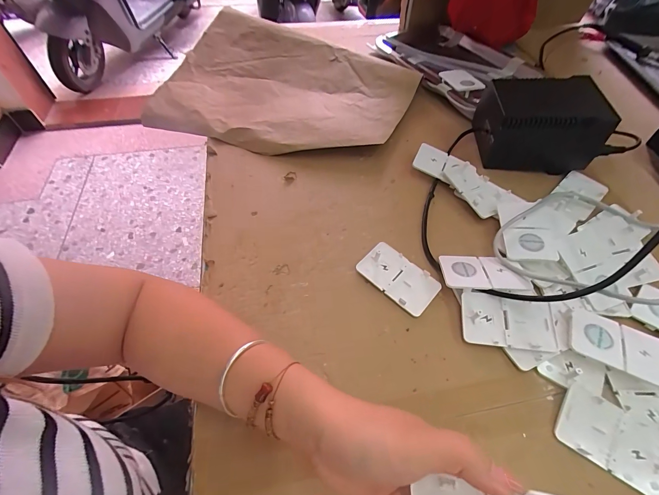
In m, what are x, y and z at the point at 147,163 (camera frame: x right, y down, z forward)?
(-0.957, -0.444, 1.636)

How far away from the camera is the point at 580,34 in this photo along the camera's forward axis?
0.750 m

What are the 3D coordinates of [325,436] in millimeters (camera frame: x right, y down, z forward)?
(-3, 116, 191)

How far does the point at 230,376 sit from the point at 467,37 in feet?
2.702

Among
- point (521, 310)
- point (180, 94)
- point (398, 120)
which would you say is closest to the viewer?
point (521, 310)

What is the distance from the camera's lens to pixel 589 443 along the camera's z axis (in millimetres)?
264

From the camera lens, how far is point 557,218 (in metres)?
0.381

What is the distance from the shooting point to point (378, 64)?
571 mm

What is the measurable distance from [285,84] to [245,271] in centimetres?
38.1

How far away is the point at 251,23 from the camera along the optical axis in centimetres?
62.4

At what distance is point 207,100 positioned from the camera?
54.4cm

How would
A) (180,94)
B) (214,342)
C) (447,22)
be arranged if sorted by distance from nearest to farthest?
(214,342), (180,94), (447,22)

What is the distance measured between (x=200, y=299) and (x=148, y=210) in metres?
1.399

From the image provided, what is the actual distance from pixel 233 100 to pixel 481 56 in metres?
0.605

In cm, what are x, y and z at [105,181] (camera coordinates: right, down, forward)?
(-109.0, -32.1, 151.3)

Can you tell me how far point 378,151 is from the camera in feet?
1.547

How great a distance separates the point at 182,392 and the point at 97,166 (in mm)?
1792

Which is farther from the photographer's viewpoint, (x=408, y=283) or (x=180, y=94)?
(x=180, y=94)

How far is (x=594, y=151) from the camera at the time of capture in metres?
0.428

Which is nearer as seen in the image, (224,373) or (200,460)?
(224,373)

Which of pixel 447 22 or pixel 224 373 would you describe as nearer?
pixel 224 373

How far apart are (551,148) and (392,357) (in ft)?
1.206

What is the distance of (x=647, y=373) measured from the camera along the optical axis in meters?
0.280
